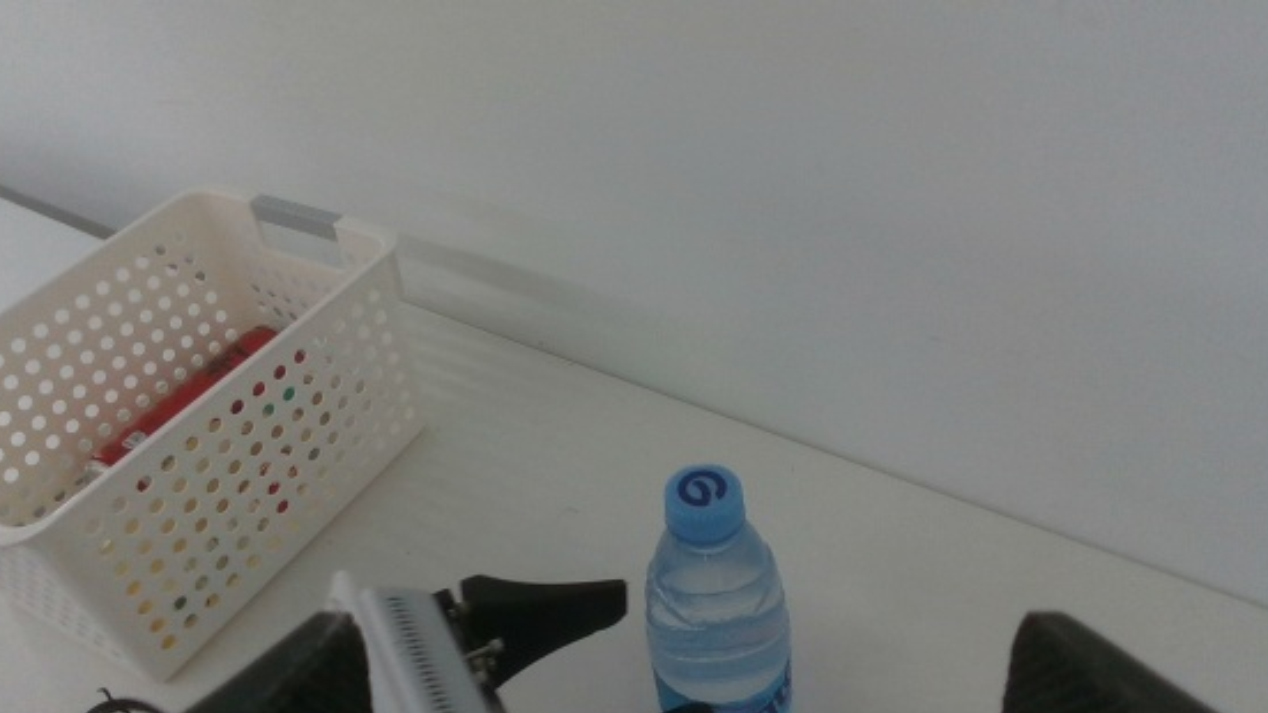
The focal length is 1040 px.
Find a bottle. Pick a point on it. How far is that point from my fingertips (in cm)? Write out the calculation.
Where the fingertips would meet: pixel (679, 699), depth ≈ 11.9 cm
Bottle: pixel (714, 589), depth ≈ 41.5 cm
Forward = object depth - fingertip depth = 41.5 - 11.9 = 29.6 cm
Right of the fingertips ≈ 3.2 cm
Down from the fingertips ≈ 3.6 cm
Distance = sqrt(forward^2 + right^2 + down^2) = sqrt(29.6^2 + 3.2^2 + 3.6^2) = 30.0 cm
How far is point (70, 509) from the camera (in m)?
0.46
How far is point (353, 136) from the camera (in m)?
0.69
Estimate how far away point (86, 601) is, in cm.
48.7
